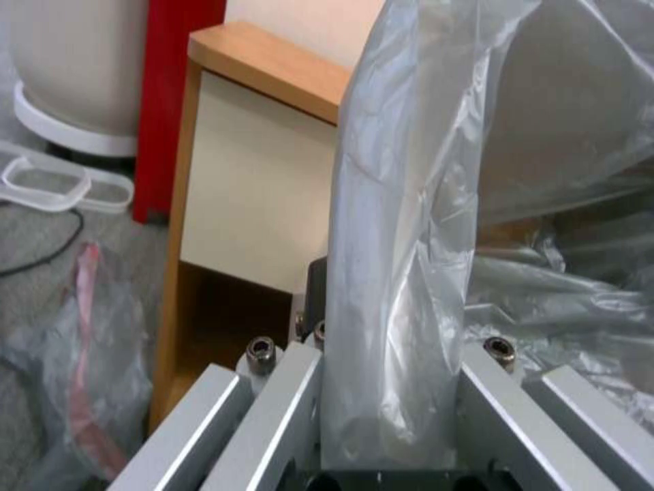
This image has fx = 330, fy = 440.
Query: Identify the one closer to the camera: the spot at (217,157) or the spot at (57,262).
Result: the spot at (217,157)
Query: Which has the larger depth value, the spot at (330,108) or the spot at (222,289)?
Result: the spot at (222,289)
Query: Which is closer: the spot at (74,440), the spot at (151,38)?
Result: the spot at (74,440)
